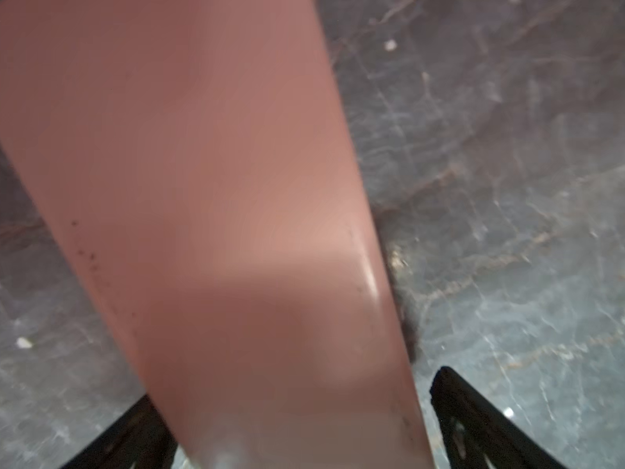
Prompt: Tell me the distance from the viewpoint to the spot at pixel [350, 108]. (Unit: millimetres) A rough figure will do.
Response: 82

Prompt: Can you tell how far the spot at pixel [61, 299] is from the camera? (Unit: millimetres) A rough figure will do.
Response: 91

Prompt: how far past the spot at pixel [128, 437] is the spot at pixel [527, 187], depth-wise
(Unit: millimetres) A rough figure will do.
Response: 27

Prompt: Say the depth of the spot at pixel [31, 240]. (Unit: millimetres) A rough figure will do.
Response: 85

Prompt: Estimate how far from the lens the spot at pixel [584, 397] is. (Unit: millimetres) A rough figure will do.
Response: 121

Prompt: How far is the spot at pixel [31, 240] located from the spot at pixel [61, 299]? (Unit: millimetres) A rough figure will do.
Response: 21

